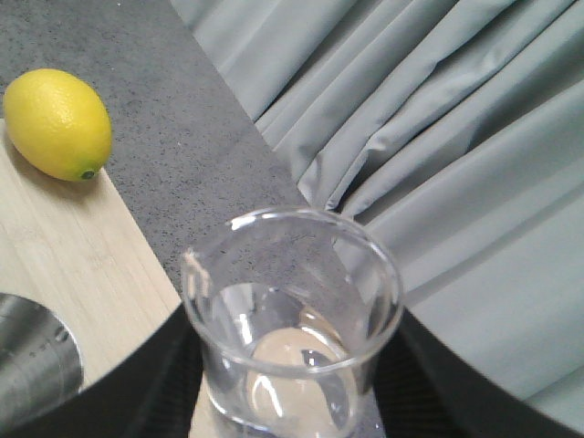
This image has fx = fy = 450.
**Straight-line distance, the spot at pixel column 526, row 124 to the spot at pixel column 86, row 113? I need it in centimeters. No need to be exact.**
about 45 centimeters

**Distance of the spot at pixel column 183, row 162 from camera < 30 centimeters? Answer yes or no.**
no

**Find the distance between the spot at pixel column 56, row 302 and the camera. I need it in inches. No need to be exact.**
about 11 inches

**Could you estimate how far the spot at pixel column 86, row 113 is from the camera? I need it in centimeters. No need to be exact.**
about 30 centimeters

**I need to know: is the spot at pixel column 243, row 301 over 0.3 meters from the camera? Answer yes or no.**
no

